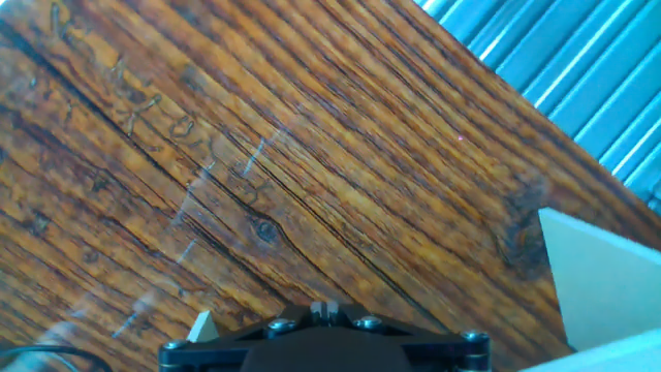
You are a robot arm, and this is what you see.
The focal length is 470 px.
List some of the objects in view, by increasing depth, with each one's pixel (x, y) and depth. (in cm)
- small white triangular piece: [608, 284]; 42.0 cm
- small white triangular piece: [203, 329]; 47.5 cm
- blue corrugated metal panel: [593, 67]; 49.7 cm

